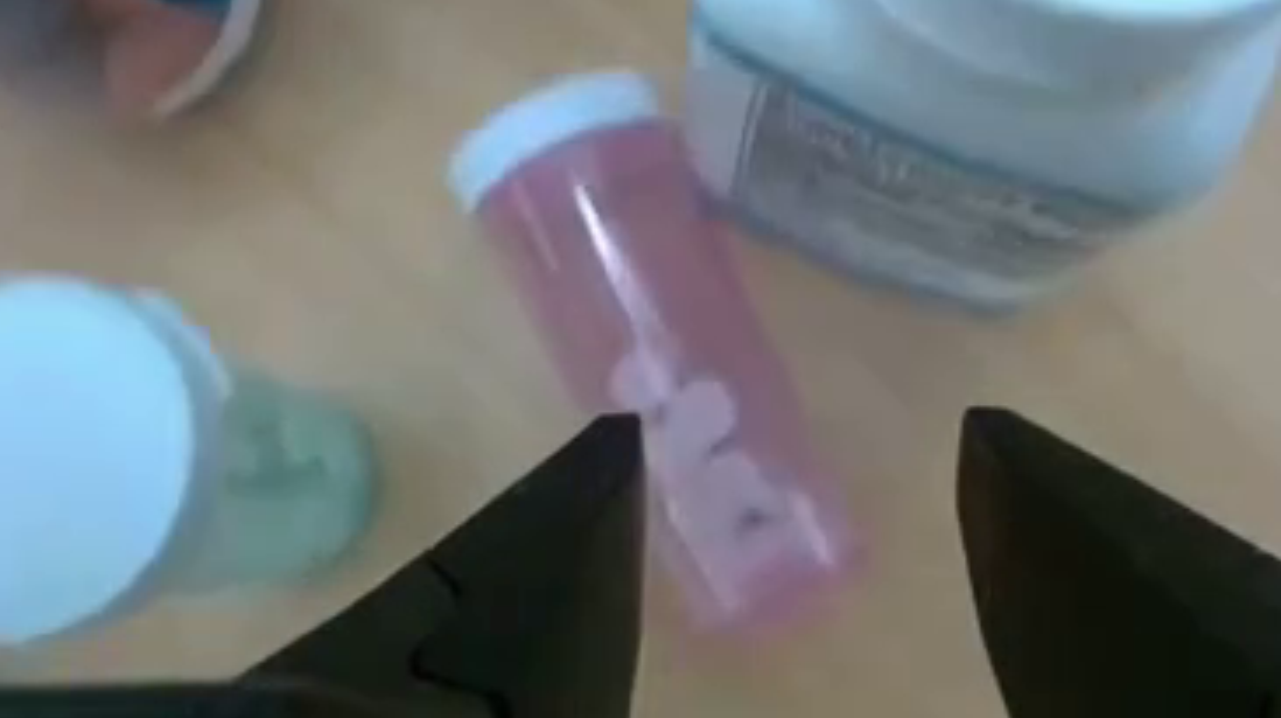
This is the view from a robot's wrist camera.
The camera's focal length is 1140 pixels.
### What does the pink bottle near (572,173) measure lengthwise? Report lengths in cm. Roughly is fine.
Approximately 7 cm

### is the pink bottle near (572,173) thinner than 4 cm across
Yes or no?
Yes

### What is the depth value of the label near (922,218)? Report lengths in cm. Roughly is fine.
Approximately 11 cm

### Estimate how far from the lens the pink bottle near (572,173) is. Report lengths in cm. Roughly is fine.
Approximately 14 cm

